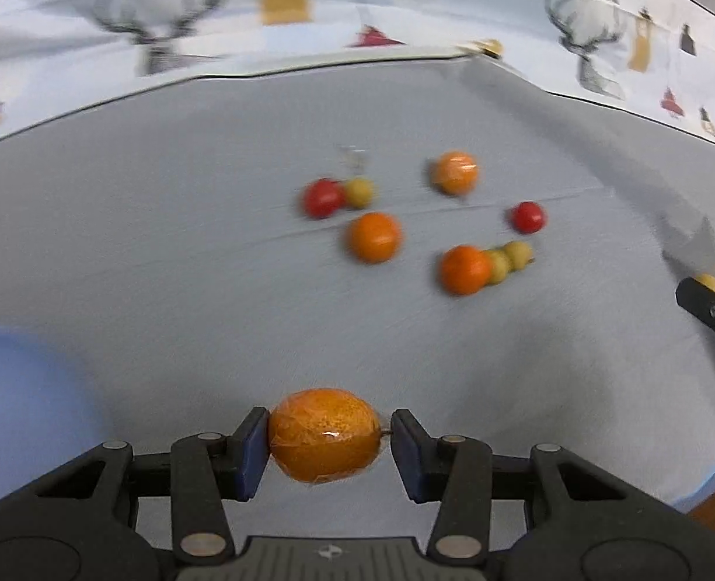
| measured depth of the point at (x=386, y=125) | 0.405 m. |
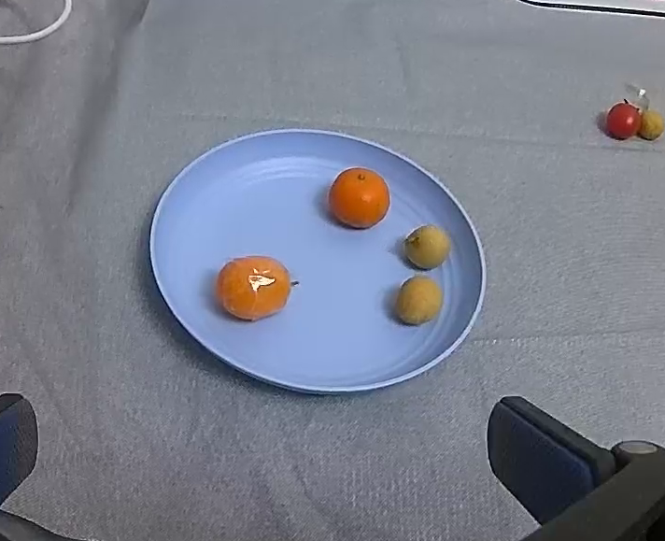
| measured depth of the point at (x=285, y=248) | 0.424 m. |
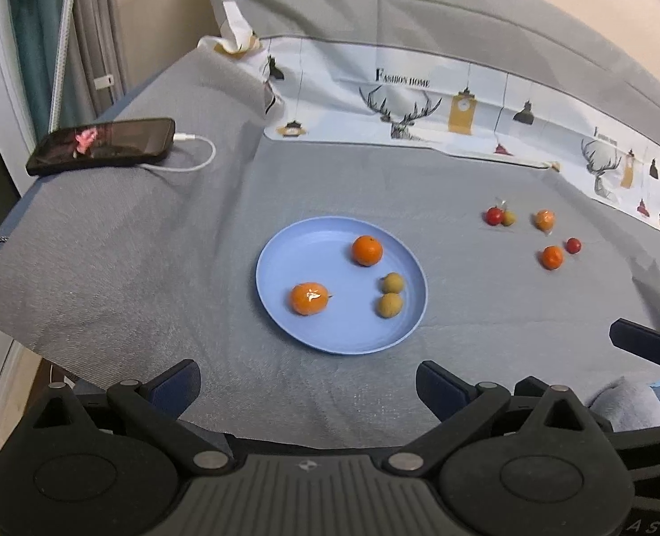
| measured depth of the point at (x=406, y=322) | 0.363 m. |
